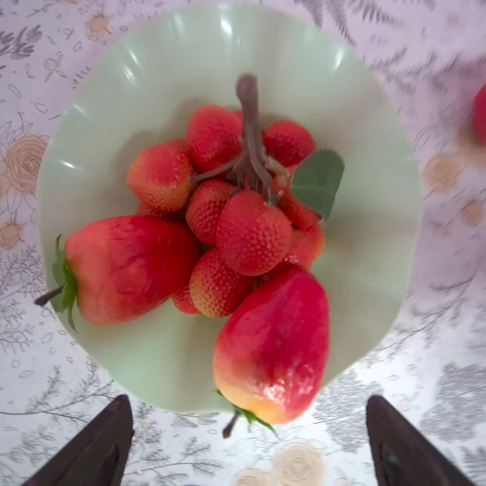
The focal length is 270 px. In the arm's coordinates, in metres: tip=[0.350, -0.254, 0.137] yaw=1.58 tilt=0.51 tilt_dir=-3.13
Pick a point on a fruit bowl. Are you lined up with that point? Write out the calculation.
Fruit bowl: pixel (168, 84)
Spot straight below the gripper: (249, 377)
Offset right in the picture ≈ -0.051 m
Offset up in the picture ≈ 0.152 m
Picture right, in the arm's axes = (cos(yaw), sin(yaw)) = (cos(1.58), sin(1.58)) = (-0.009, 1.000)
Picture up, in the arm's axes = (-sin(yaw), cos(yaw)) = (-1.000, -0.009)
Move = offset right * picture right + offset up * picture up = -0.051 * (-0.009, 1.000) + 0.152 * (-1.000, -0.009) = (-0.152, -0.052) m
Target = tip + move = (0.350, -0.254) + (-0.152, -0.052) = (0.198, -0.306) m
Distance to move = sqrt((-0.152)^2 + (-0.052)^2) = 0.161 m
Lined up (within 0.02 m)? 0.161 >= 0.02, so no
